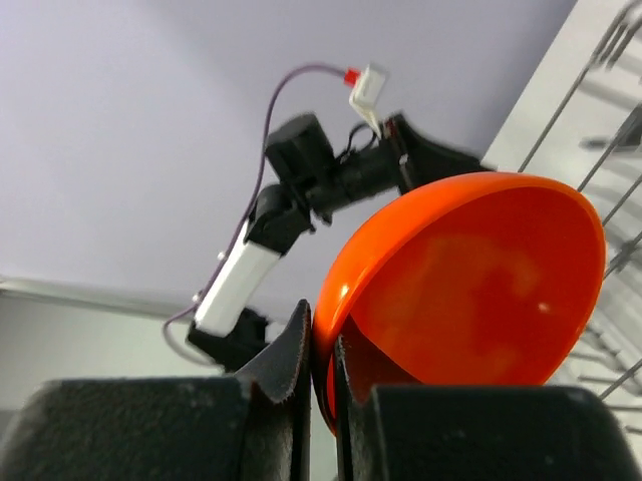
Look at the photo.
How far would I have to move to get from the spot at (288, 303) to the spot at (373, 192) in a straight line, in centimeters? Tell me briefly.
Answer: Best guess: 63.9cm.
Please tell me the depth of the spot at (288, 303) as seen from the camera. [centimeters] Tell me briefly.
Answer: Maybe 104.2cm.
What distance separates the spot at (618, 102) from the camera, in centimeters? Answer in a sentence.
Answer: The depth is 48.1cm.
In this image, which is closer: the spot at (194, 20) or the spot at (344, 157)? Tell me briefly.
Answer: Closer: the spot at (344, 157)
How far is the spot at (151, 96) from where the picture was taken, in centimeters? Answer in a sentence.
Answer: It's about 67.4cm away.
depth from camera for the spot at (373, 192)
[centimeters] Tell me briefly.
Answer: Roughly 46.1cm from the viewpoint.
